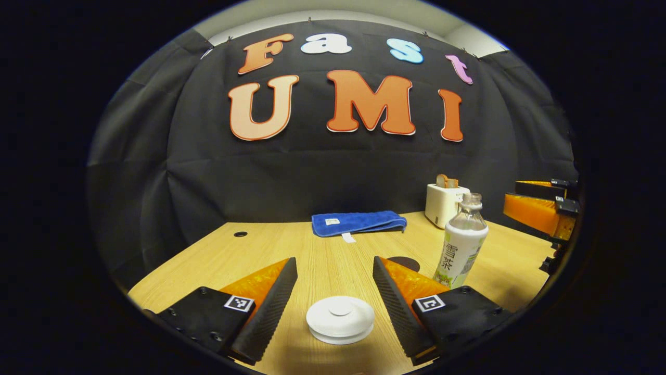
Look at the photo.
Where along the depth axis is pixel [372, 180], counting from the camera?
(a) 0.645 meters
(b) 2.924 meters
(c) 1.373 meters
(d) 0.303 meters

a

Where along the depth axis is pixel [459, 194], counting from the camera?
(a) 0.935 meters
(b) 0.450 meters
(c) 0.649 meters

b

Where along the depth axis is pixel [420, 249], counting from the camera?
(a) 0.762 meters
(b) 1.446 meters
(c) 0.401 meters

c

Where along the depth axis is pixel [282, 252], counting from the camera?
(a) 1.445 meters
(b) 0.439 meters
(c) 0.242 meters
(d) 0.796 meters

b

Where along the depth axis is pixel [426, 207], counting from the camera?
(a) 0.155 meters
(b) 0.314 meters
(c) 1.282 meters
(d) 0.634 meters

d

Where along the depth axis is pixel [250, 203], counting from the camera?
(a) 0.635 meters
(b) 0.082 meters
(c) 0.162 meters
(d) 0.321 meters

a

